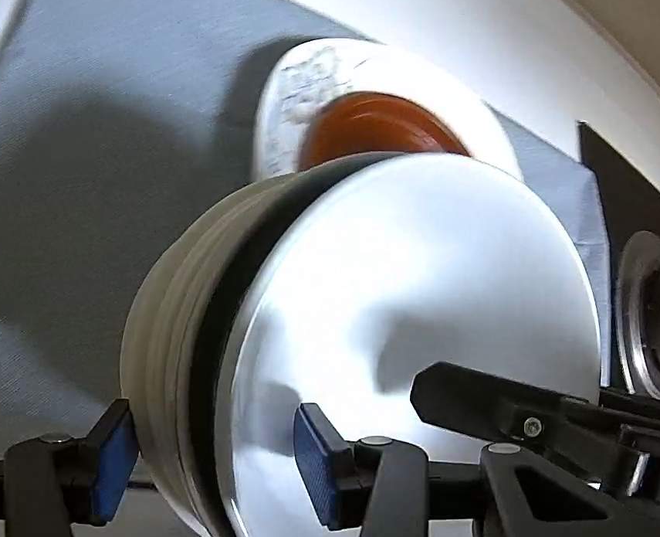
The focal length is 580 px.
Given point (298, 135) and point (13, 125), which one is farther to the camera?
point (298, 135)

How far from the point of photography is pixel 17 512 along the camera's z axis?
2.72 inches

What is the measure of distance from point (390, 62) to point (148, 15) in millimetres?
152

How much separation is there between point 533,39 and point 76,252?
48.2 cm

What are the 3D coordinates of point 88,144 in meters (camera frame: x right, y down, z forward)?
(-0.117, -0.062, 0.264)

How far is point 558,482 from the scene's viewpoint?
0.087 meters

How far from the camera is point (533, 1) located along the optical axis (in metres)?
0.499

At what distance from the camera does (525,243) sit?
0.536 ft

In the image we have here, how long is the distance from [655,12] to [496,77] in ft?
0.707

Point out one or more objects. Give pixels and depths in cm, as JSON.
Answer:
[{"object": "grey mat", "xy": [86, 147], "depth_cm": 26.3}]

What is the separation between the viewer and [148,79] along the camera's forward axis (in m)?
0.287

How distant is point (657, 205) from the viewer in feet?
2.041

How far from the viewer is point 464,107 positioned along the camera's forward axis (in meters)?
0.382

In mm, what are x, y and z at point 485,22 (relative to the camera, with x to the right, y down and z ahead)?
(150, -221, 485)

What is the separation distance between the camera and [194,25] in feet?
1.011

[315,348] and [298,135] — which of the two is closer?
[315,348]

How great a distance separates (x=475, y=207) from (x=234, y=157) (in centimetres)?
17.9

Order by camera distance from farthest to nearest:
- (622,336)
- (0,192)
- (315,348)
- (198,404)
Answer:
(622,336), (0,192), (315,348), (198,404)
